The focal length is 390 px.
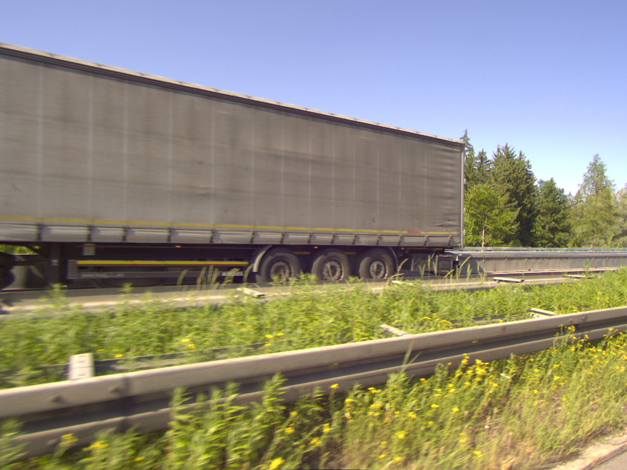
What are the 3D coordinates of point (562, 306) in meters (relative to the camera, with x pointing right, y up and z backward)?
(2.84, -0.78, -4.26)

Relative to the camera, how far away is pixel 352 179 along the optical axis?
29.7ft

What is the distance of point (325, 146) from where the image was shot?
8.77m

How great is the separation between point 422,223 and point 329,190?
2979mm

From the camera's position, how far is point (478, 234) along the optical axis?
11.2 metres

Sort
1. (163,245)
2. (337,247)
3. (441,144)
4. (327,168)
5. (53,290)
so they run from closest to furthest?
(53,290)
(163,245)
(327,168)
(337,247)
(441,144)

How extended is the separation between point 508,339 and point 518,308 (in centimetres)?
88

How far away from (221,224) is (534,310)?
5.68 metres

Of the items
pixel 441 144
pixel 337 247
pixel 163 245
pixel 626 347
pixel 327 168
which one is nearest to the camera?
pixel 626 347

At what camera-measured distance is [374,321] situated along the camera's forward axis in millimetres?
2876

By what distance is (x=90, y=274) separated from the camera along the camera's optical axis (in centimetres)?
718

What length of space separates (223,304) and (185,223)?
4.53 m

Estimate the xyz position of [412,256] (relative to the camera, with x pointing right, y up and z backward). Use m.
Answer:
(2.64, -0.55, -10.12)

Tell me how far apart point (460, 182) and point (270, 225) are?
5815mm

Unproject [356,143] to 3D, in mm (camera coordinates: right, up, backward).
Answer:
(1032, 2084, -9168)

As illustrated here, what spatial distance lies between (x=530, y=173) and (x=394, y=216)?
240ft

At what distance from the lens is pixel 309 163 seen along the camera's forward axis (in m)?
8.60

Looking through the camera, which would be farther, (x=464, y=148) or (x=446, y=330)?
(x=464, y=148)

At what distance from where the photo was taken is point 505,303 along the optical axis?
377 centimetres

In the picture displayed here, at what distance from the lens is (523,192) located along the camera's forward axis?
68.5 m

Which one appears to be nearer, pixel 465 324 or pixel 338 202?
pixel 465 324

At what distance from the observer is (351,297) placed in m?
3.52
